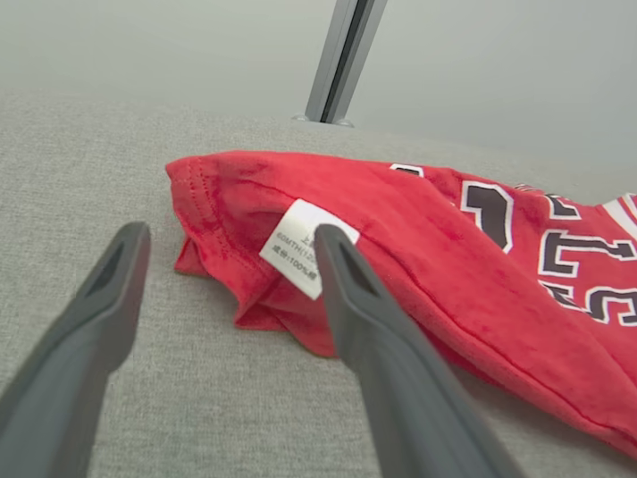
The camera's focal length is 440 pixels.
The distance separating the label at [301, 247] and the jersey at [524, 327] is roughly 99 millimeters.
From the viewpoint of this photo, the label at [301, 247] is 156 millimeters away.
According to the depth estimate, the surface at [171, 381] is 166 millimeters from the camera.
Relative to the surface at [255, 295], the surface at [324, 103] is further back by 533 millimeters.
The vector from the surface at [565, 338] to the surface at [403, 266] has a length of 74 millimeters.
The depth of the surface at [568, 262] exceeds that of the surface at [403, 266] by 83 millimeters.
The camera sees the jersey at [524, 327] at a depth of 191 millimeters.
